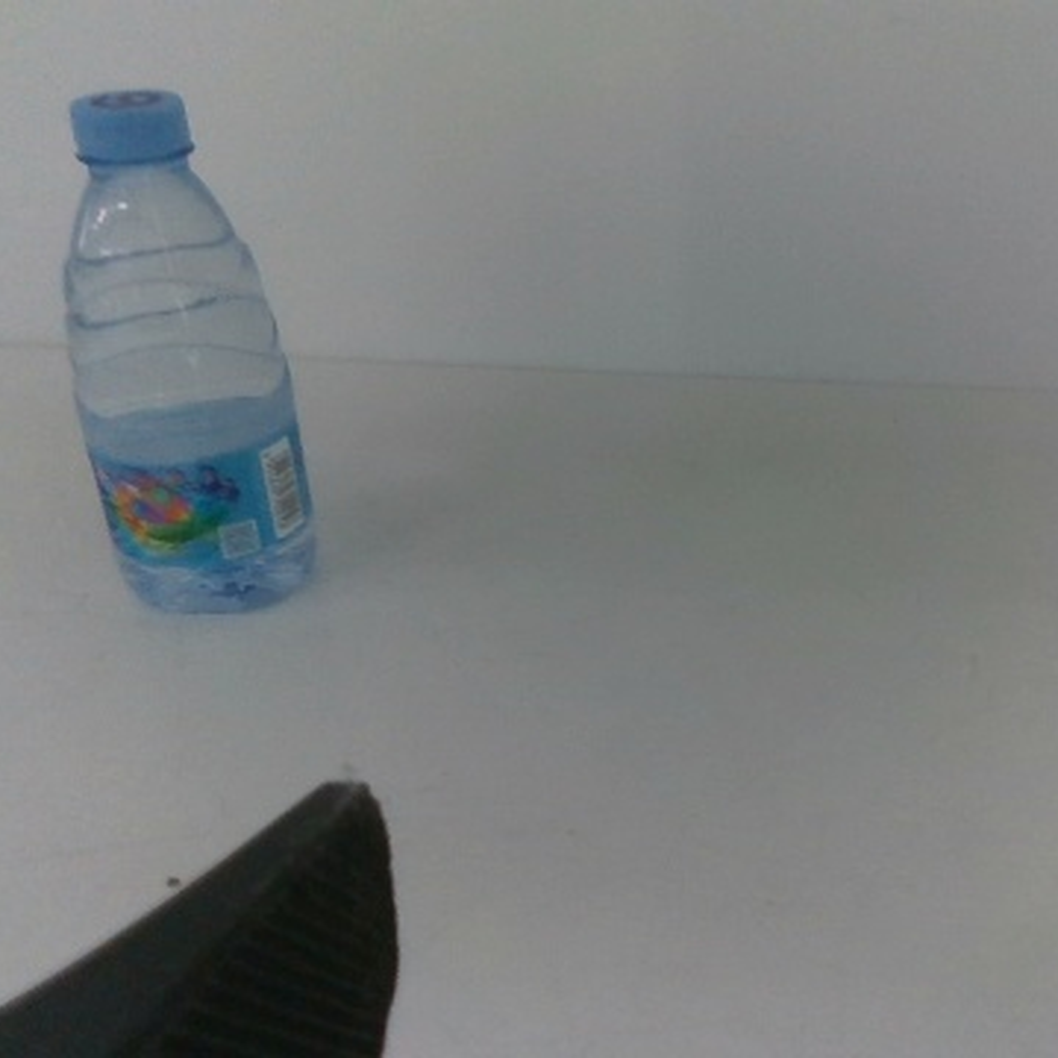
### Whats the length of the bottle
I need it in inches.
6.4 inches.

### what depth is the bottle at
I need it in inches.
15.9 inches.

